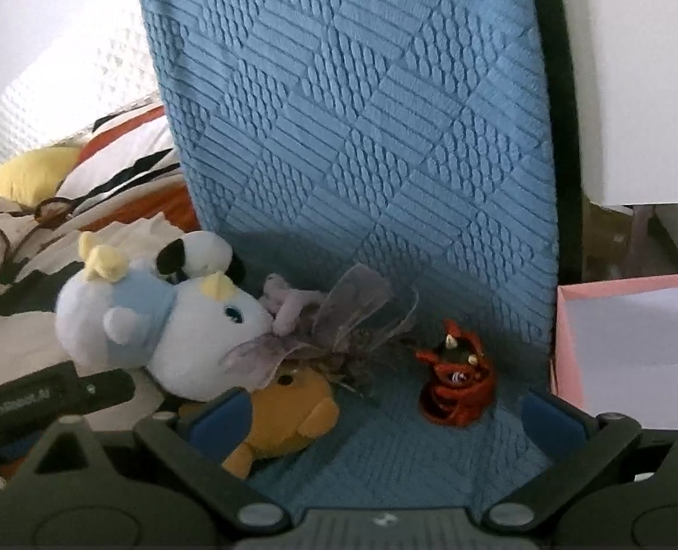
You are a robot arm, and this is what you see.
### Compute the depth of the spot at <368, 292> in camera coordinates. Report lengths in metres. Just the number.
0.384

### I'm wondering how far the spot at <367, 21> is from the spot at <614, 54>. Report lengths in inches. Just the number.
7.8

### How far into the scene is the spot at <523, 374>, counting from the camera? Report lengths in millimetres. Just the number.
369

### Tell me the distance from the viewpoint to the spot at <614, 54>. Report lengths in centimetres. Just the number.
24.9

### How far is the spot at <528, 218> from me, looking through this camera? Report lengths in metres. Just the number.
0.310

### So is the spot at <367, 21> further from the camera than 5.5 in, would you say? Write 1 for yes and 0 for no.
1

